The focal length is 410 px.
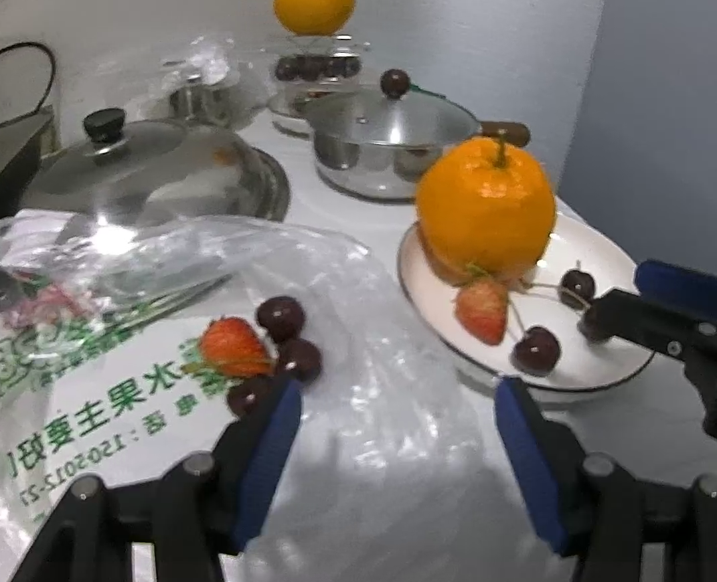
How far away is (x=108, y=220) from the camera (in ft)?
0.87

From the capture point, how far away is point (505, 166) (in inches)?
8.64

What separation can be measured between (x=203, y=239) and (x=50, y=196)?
17.7 centimetres

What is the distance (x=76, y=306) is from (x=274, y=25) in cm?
48.3

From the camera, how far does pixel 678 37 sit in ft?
1.26

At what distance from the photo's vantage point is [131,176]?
0.28 metres

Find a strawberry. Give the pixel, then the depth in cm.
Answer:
[233,346], 20.9 cm

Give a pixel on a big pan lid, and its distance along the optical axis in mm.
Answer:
[156, 172], 291 mm

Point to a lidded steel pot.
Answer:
(391, 132)

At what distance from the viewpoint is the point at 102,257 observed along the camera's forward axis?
0.707ft

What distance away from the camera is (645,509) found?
0.06 m

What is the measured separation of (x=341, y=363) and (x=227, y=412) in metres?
0.07

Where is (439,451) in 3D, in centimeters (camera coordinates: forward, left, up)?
(18.6, -3.8, -7.9)

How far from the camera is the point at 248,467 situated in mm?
80

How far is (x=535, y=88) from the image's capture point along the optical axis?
0.67m

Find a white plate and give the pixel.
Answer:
(598, 379)

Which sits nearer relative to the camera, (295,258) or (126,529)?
(126,529)

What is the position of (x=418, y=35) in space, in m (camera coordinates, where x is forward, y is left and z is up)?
(0.556, -0.088, 0.407)

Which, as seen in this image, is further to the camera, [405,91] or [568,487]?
[405,91]

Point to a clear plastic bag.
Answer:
[130,419]

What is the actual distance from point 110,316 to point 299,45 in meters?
0.36

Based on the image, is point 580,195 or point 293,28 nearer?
point 293,28
